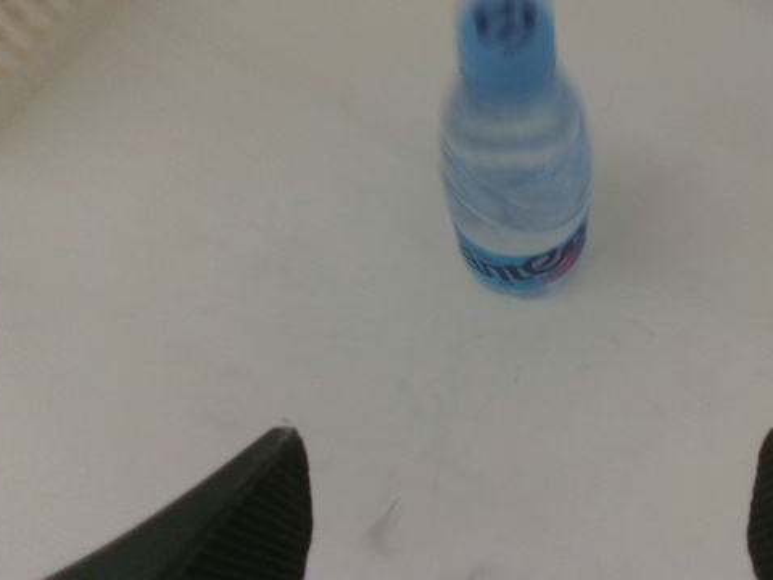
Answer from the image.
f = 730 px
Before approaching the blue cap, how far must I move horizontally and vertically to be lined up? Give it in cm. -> 0.2 cm to the left, 6.6 cm up
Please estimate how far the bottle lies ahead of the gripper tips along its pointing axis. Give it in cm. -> around 16.1 cm
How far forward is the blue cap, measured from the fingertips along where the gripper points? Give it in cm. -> around 14.2 cm
